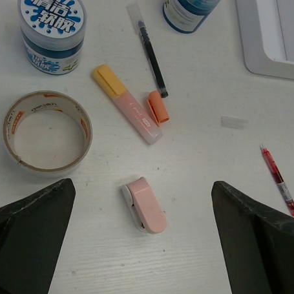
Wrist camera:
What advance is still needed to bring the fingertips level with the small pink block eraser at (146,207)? roughly 5.1cm
